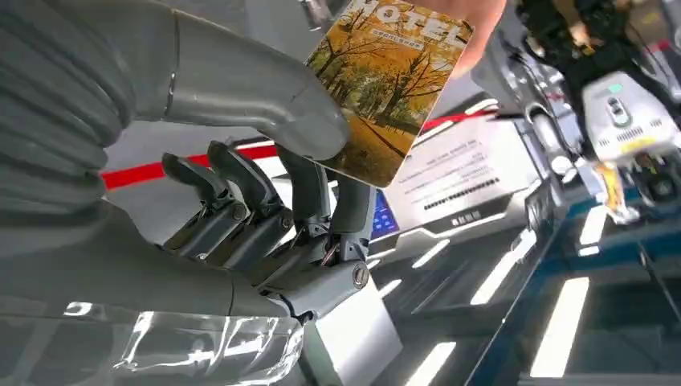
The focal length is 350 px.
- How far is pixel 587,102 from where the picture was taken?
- 1.45 m
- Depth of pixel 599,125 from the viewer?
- 1.42 m
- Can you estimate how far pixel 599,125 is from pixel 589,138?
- 0.06 m
